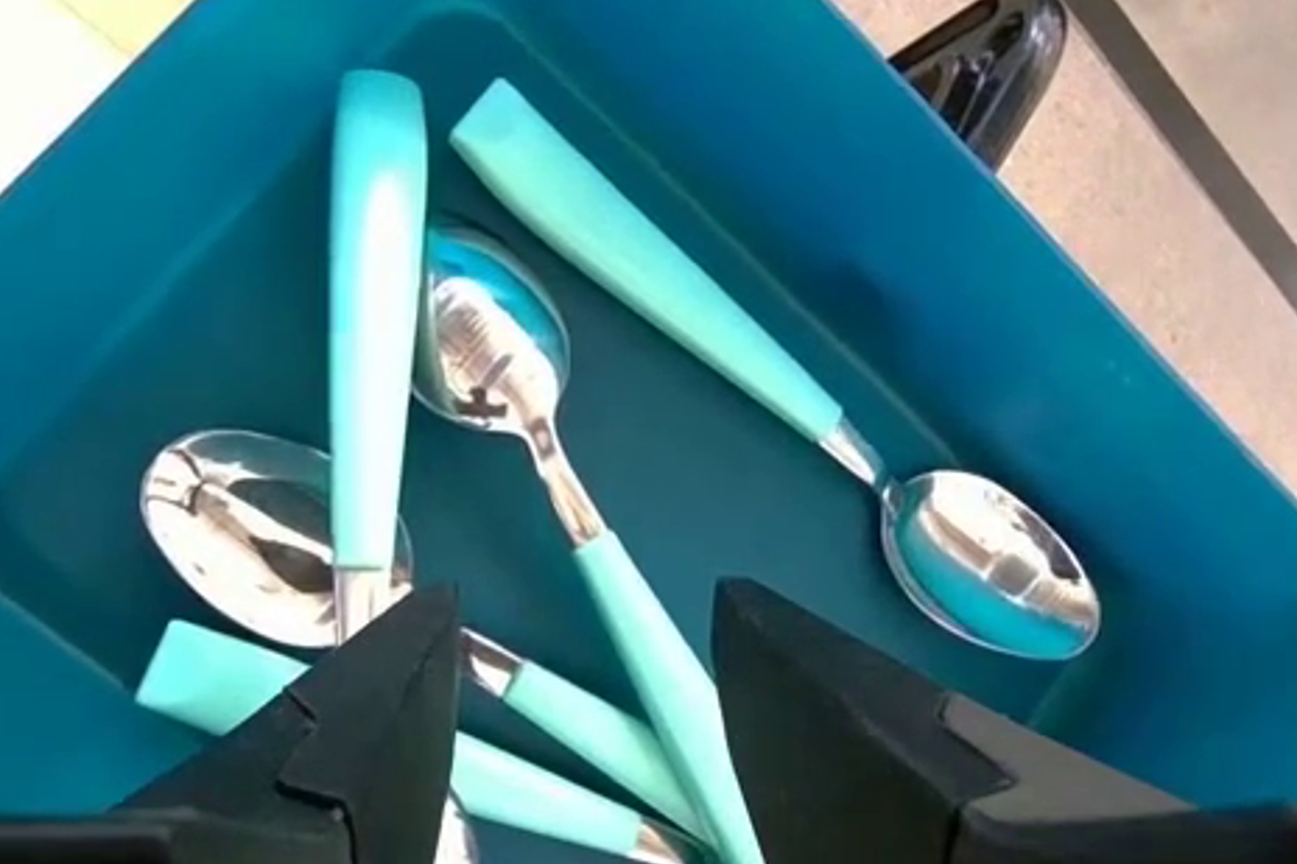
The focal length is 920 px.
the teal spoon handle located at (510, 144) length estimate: 4 inches
